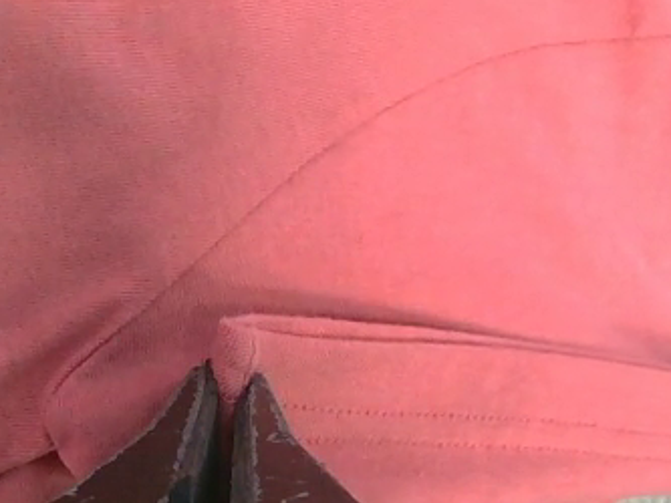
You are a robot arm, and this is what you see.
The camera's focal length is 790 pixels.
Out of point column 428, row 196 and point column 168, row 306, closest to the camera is point column 168, row 306.
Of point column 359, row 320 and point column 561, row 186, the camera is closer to point column 359, row 320.
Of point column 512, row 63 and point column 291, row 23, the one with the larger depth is point column 512, row 63.
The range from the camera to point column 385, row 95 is 188 mm.
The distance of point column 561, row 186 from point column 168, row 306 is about 118 mm.
